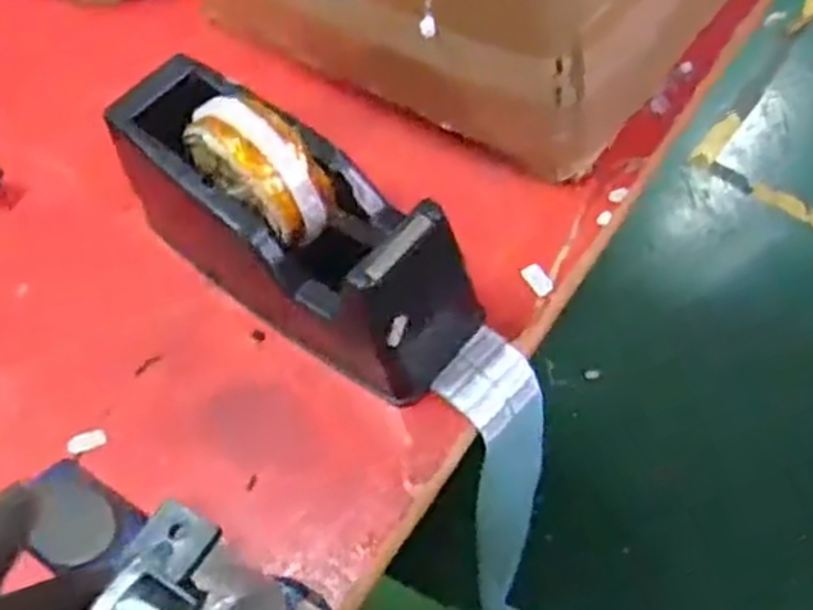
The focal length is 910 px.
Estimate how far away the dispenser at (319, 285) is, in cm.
46.0
